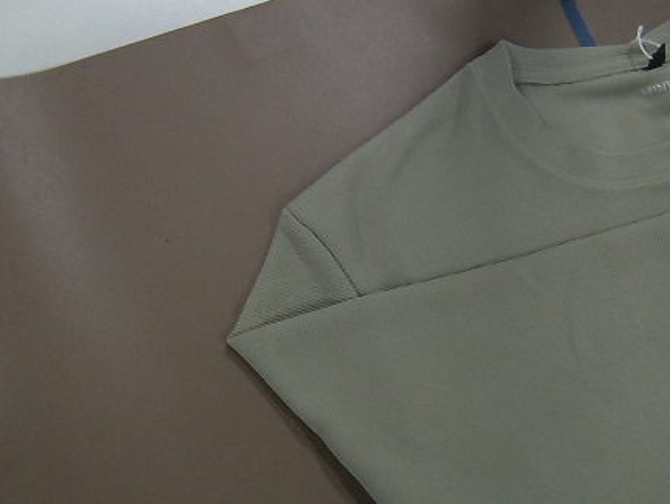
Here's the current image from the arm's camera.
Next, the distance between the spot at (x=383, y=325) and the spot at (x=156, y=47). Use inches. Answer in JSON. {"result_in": 7.9}
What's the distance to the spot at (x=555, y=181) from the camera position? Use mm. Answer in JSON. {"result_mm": 412}
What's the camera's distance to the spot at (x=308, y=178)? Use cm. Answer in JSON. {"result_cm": 39.9}
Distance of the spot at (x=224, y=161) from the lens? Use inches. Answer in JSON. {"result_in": 15.6}
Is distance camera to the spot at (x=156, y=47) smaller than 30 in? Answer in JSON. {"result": true}
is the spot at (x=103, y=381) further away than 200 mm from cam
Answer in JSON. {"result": true}
